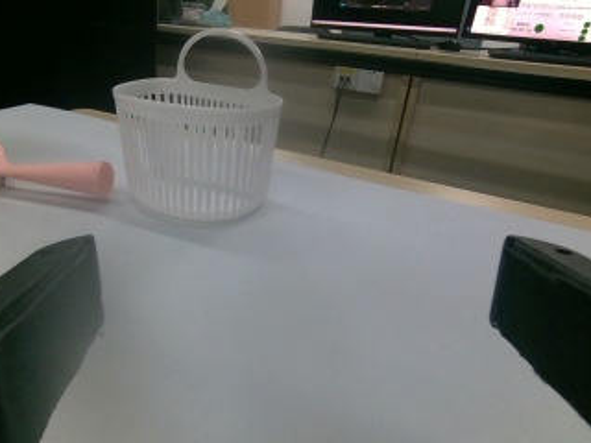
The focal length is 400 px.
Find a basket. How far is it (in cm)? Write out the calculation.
Location: (198, 146)
Endpoints: (122, 140), (279, 115)
Size in the image = sqrt((279 - 122)^2 + (140 - 115)^2) = 159 px
True size: about 12.7 cm
Distance = focal length * true size / size in the image = 400 * 12.7 / 159 = 31.9 cm
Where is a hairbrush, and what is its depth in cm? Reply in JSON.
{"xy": [8, 167], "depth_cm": 34.1}
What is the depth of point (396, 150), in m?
1.468
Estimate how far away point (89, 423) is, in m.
0.171
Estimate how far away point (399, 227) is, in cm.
34.1
